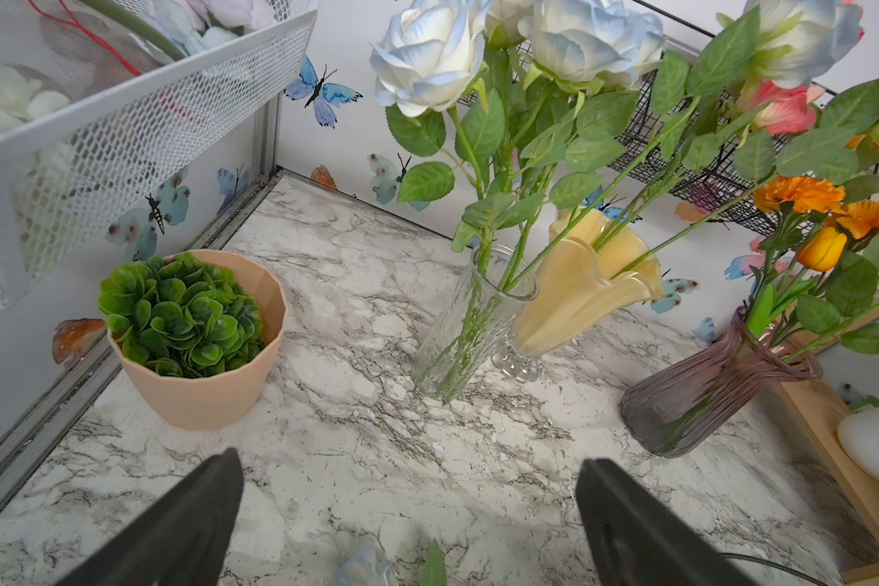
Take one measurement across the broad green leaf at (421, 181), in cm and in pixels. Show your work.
Actual size ~ 4.5 cm
Endpoints: (401, 182), (455, 180)
Apparent size = sqrt((455 - 401)**2 + (182 - 180)**2) = 54 px
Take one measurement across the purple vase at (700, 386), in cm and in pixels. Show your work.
Actual size ~ 19.5 cm
Endpoints: (628, 428), (770, 347)
Apparent size = sqrt((770 - 628)**2 + (428 - 347)**2) = 163 px
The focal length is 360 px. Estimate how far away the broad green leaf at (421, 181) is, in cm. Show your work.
Depth = focal length * actual size / apparent size = 360 * 4.5 / 54 = 30.0 cm
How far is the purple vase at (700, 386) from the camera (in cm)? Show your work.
Depth = focal length * actual size / apparent size = 360 * 19.5 / 163 = 43.1 cm
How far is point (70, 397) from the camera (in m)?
0.349
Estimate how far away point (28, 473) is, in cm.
30.1
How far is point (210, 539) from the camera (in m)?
0.086
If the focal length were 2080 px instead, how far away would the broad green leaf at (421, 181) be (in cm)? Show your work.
Depth = focal length * actual size / apparent size = 2080 * 4.5 / 54 = 173.3 cm
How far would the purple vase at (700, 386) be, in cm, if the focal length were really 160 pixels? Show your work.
Depth = focal length * actual size / apparent size = 160 * 19.5 / 163 = 19.1 cm
